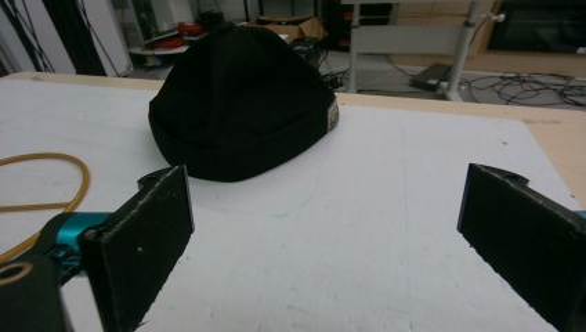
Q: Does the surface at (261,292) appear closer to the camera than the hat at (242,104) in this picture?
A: Yep
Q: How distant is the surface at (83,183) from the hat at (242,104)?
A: 6.1 in
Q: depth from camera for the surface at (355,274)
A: 7.2 in
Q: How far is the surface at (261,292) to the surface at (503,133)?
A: 11.3 in
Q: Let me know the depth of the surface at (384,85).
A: 86.1 in
